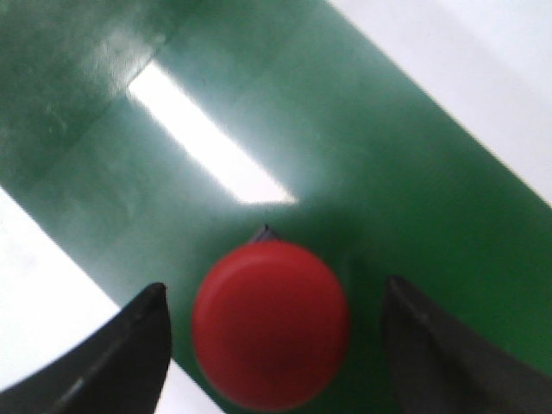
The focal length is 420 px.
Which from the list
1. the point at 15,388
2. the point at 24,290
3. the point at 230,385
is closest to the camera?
the point at 15,388

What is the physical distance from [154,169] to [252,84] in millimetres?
54

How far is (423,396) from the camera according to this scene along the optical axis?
0.09 metres

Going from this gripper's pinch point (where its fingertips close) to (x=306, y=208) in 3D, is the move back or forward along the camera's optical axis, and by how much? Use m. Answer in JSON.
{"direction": "forward", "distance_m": 0.058}

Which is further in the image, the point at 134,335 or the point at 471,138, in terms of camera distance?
the point at 471,138

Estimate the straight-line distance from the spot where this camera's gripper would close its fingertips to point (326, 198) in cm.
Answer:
6.9

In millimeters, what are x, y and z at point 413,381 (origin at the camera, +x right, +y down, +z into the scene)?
(31, 40, 94)

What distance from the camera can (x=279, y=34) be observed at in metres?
0.18

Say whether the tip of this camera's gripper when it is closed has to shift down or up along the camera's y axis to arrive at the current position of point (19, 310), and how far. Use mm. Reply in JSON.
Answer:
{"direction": "down", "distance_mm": 33}

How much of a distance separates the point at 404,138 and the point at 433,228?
3.8 cm

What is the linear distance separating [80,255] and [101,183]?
31mm

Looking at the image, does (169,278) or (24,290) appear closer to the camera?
(169,278)

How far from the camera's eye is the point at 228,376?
10.9 centimetres

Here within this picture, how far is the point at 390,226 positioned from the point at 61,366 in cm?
13.1

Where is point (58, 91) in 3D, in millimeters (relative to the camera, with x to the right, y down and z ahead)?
(-90, -44, 180)

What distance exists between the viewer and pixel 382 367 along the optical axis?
0.17m

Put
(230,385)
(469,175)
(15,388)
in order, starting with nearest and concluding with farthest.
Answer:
(15,388), (230,385), (469,175)

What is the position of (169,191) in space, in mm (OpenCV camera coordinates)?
(-43, -2, 177)

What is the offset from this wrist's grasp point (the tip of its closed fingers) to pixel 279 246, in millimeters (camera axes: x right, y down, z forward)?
(-1, -18, 0)

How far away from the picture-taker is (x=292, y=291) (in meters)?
0.11

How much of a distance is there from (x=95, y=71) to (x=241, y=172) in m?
0.07

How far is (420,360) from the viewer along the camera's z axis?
90 mm

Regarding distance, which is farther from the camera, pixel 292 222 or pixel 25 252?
pixel 25 252

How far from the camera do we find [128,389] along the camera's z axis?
84mm

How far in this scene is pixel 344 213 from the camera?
17.4 centimetres

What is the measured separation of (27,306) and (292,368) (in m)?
0.20

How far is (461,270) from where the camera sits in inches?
6.77
